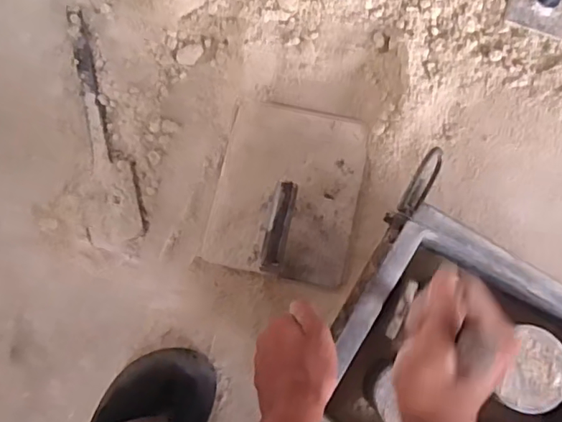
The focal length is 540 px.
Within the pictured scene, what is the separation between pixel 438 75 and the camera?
0.647m

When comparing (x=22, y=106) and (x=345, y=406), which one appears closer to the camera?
(x=345, y=406)

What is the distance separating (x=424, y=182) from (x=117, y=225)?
0.351m

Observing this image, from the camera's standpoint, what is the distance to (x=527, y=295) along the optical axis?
504 millimetres

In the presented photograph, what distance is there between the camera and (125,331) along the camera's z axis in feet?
2.014

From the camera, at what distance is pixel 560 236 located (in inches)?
24.98

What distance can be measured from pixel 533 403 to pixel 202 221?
38.8 centimetres

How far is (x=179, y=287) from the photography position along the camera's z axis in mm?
623

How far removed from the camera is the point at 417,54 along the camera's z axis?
640 millimetres

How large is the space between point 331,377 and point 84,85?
0.460m

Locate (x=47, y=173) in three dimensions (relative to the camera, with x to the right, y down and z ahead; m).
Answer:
(-0.279, -0.045, 0.641)

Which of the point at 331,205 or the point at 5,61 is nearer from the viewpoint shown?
the point at 331,205

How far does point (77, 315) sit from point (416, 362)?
42.5cm

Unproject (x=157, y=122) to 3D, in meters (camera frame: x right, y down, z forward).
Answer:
(-0.153, -0.110, 0.663)

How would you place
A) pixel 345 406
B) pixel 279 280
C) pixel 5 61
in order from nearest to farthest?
pixel 345 406 < pixel 279 280 < pixel 5 61

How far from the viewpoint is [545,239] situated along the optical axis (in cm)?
63.5

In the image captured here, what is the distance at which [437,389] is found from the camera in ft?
1.088

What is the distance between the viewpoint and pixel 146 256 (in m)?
0.630

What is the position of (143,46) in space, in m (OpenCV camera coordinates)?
(-0.174, -0.208, 0.673)

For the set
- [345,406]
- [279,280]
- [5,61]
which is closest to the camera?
[345,406]

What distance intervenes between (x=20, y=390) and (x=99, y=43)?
1.381ft

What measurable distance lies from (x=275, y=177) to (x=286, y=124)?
69mm

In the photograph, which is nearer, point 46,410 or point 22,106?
point 46,410
